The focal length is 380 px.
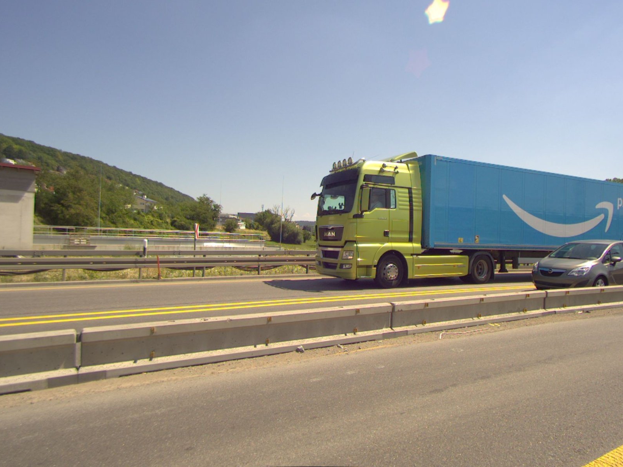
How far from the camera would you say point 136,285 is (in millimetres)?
10088

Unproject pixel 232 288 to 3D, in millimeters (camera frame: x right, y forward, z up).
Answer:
(-2064, 10027, -1385)

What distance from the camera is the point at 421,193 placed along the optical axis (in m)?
12.0

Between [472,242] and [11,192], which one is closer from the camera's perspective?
[472,242]

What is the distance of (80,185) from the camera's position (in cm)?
8040

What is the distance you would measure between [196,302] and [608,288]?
31.0 ft

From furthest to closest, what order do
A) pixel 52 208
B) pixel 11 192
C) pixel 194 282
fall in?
pixel 52 208 > pixel 11 192 > pixel 194 282

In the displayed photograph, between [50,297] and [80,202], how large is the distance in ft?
266

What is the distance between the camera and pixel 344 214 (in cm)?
1171

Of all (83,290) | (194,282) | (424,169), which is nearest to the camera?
(83,290)

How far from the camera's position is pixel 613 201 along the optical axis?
16367 millimetres

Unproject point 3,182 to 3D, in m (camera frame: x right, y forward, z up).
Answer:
(-16.36, 20.64, 2.61)

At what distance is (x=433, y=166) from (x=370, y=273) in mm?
4093

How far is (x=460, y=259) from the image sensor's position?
12.7 meters

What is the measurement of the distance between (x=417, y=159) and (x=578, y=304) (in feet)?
19.5

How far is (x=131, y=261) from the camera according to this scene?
38.6 ft

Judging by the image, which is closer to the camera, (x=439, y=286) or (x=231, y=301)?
(x=231, y=301)

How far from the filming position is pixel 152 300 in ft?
26.2

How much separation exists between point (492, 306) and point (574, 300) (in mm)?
2680

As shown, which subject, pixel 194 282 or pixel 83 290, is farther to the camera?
pixel 194 282

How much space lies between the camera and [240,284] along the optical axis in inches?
423

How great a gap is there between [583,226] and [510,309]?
11.1 meters

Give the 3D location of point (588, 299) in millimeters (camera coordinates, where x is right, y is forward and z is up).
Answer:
(6274, 8576, -1439)
